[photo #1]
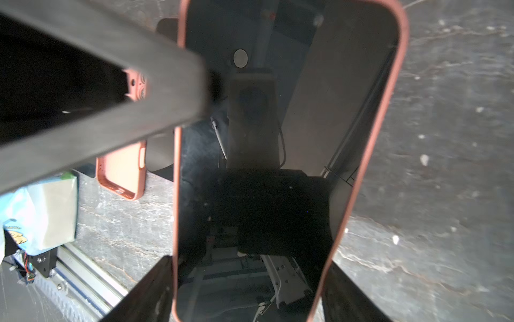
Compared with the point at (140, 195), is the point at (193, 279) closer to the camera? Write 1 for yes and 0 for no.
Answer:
1
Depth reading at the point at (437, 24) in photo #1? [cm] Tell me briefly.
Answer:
Estimated at 11.5 centimetres.
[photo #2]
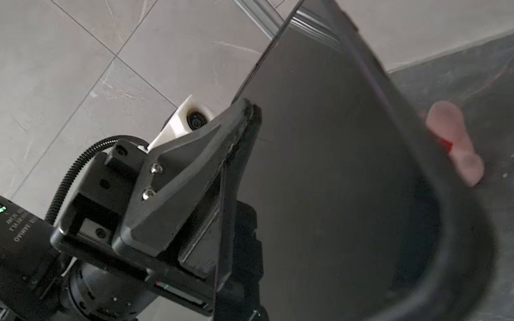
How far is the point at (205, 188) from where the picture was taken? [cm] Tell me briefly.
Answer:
Somewhere near 14.3 centimetres.
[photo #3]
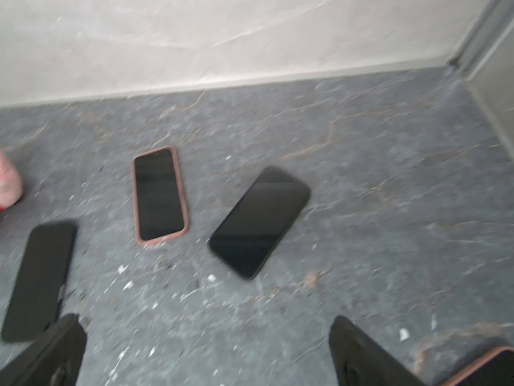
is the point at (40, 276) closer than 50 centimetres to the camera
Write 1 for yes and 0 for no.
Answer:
1
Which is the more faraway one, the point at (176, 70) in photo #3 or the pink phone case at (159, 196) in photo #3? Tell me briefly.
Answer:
The point at (176, 70) in photo #3 is more distant.
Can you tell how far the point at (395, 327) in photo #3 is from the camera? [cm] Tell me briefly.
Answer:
30.2 centimetres, roughly.
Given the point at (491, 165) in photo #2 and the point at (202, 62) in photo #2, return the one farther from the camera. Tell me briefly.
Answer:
It would be the point at (202, 62) in photo #2.
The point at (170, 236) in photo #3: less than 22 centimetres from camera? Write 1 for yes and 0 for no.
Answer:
0
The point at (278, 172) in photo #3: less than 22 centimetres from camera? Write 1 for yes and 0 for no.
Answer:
0
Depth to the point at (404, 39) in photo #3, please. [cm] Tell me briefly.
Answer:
Depth: 47.6 centimetres.
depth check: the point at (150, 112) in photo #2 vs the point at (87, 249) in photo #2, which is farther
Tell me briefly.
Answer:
The point at (150, 112) in photo #2, by depth.
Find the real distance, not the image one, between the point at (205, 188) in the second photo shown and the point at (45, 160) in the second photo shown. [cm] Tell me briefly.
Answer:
The distance is about 55.1 centimetres.
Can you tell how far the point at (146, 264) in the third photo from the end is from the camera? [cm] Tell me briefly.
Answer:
23.1 centimetres from the camera.
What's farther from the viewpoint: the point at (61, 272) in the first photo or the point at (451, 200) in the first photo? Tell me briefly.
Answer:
The point at (61, 272) in the first photo.
